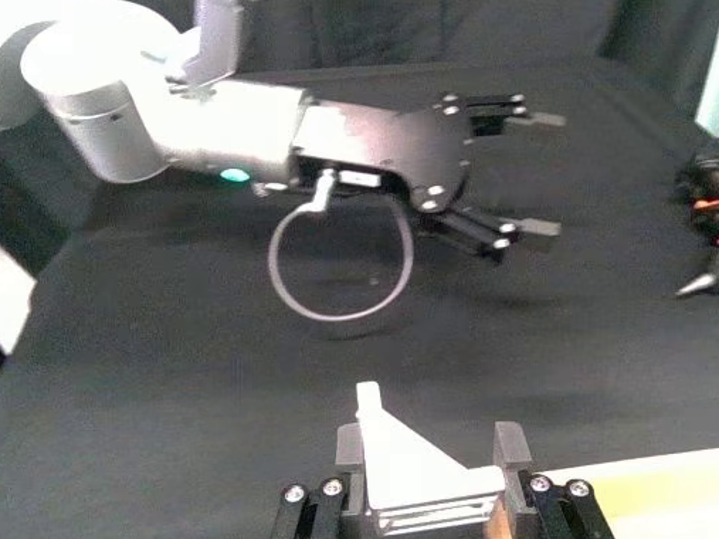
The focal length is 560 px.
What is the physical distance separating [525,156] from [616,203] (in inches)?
3.89

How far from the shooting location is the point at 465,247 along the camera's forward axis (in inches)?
11.51

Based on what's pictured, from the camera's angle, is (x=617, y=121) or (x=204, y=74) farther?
(x=617, y=121)

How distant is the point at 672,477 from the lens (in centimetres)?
24.8

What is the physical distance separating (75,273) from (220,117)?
0.634 ft

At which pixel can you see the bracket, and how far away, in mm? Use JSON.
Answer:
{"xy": [413, 477], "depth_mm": 146}

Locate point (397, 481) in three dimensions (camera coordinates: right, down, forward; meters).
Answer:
(0.010, 0.055, 0.146)

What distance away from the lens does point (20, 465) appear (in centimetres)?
30.2

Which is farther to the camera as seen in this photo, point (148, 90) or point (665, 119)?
point (665, 119)

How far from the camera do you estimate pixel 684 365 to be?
33.1 centimetres

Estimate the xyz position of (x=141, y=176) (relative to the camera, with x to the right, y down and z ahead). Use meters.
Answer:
(-0.133, -0.057, 0.346)

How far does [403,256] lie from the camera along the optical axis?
41.3 cm

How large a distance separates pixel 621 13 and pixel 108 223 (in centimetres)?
75.6

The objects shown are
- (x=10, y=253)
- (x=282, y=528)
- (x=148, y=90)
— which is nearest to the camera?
(x=282, y=528)

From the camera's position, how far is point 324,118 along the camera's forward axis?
0.308 m

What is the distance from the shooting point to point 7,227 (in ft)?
3.365

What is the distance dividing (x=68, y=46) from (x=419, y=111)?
0.628ft

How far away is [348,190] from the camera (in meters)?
0.316
